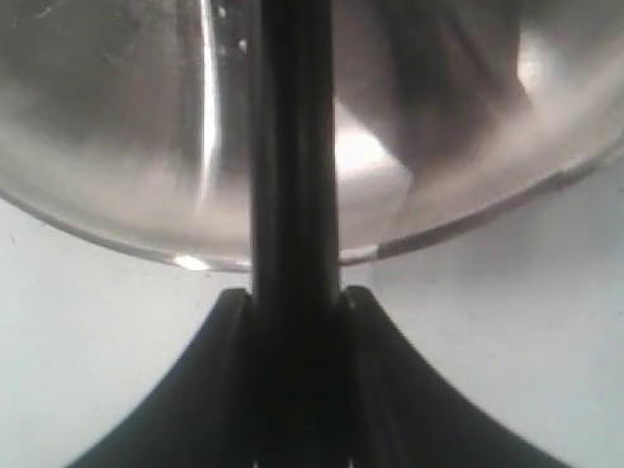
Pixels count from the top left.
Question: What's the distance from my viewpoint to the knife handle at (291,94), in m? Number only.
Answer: 0.088

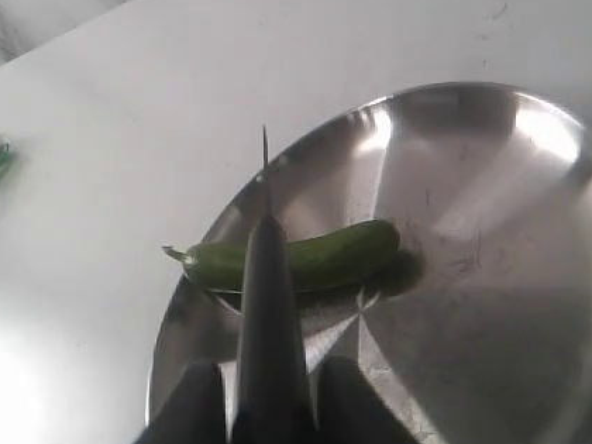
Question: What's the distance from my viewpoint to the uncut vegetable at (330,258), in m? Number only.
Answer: 0.345

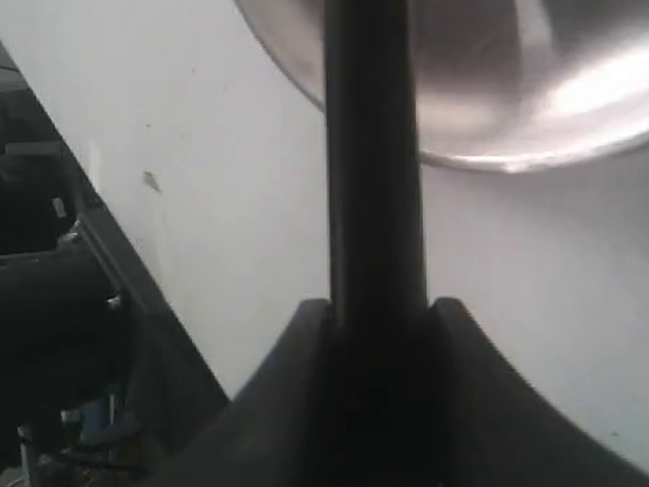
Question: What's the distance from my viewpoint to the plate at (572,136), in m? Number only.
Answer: 0.133

